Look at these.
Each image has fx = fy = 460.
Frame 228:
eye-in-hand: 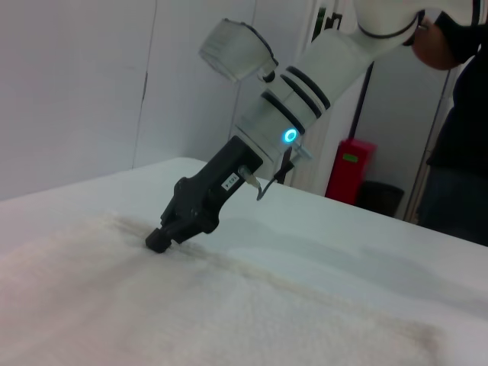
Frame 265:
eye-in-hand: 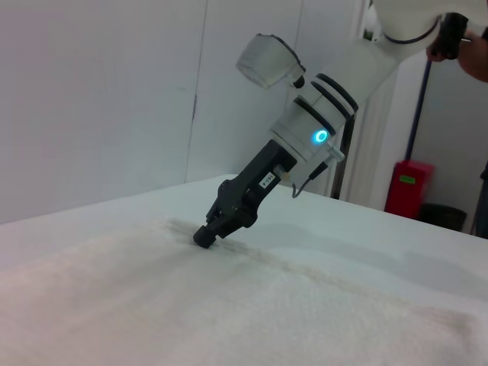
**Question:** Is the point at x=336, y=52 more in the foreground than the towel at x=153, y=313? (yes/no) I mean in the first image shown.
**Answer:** No.

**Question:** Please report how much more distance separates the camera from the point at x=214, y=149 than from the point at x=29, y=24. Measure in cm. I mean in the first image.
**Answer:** Roughly 57.9 cm farther from the camera.

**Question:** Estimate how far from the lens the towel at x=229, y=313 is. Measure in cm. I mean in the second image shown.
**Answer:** It's about 39.9 cm away.

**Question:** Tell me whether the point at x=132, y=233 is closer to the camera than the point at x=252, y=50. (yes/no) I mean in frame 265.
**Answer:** No.

